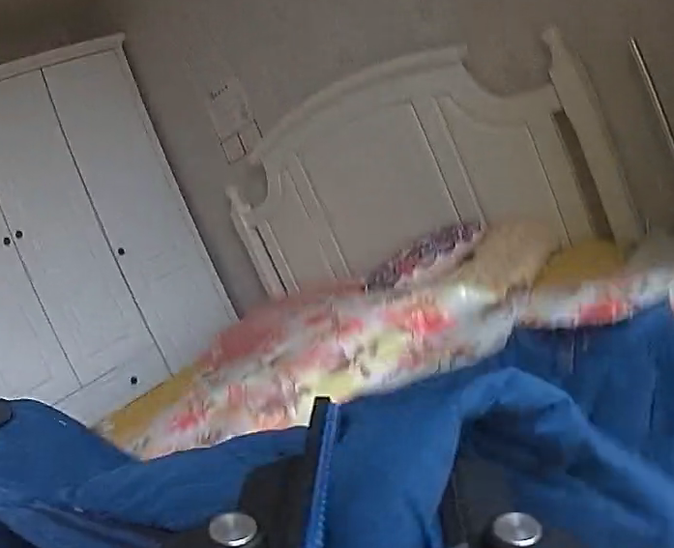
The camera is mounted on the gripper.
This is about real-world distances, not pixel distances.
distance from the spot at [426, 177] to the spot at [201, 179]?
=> 1.21 m.
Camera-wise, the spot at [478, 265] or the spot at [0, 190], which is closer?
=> The spot at [478, 265].
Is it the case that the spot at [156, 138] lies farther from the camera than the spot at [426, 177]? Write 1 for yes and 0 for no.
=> 1
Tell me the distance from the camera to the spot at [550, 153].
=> 1.47 m.
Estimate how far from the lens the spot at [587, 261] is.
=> 1.37 m.
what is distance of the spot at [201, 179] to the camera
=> 2.59 m.
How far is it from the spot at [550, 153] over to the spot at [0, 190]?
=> 2.15 m.
